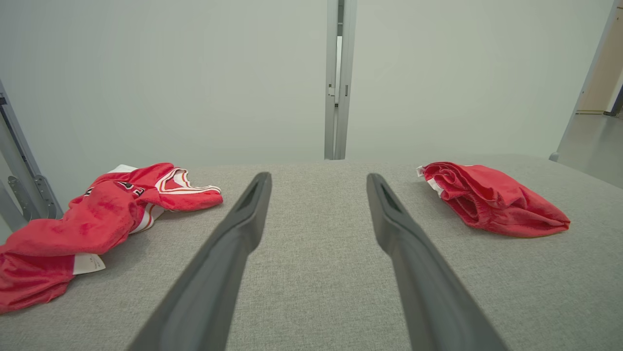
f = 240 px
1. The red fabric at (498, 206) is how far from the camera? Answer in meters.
Approx. 0.283 m.
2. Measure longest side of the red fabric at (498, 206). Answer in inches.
Approx. 7.3 in.
